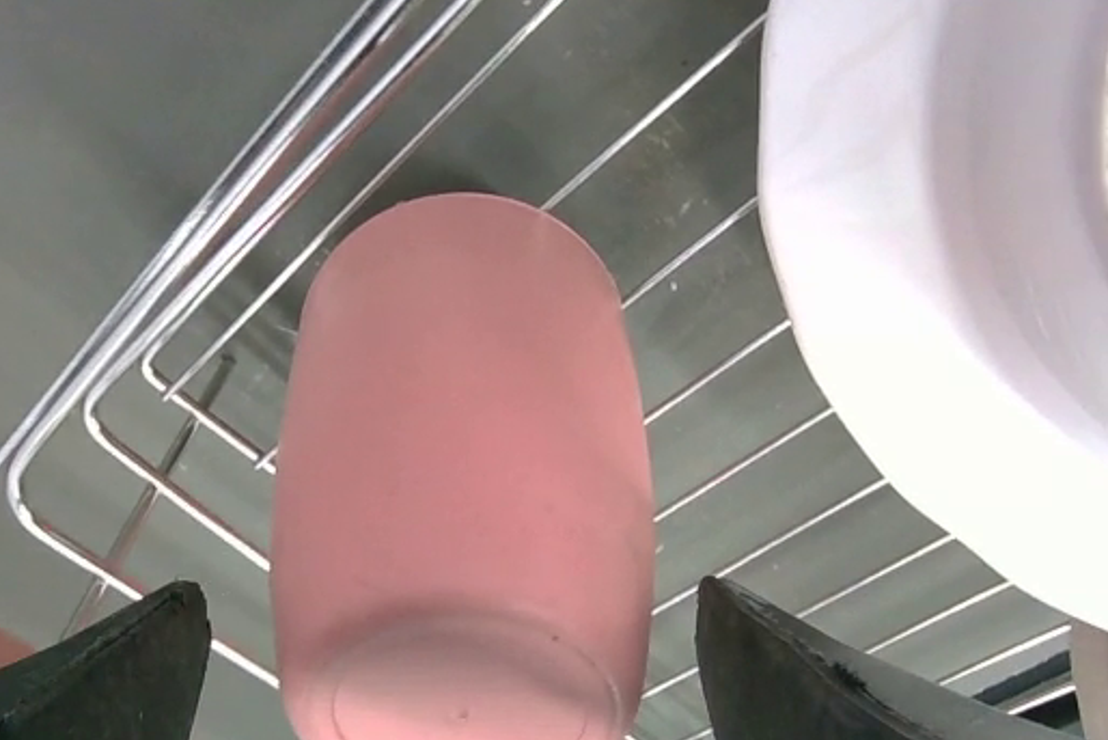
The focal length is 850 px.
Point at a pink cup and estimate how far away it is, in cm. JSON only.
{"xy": [462, 516], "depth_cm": 11.7}
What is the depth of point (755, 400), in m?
0.242
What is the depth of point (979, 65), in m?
0.120
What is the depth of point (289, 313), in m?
0.231
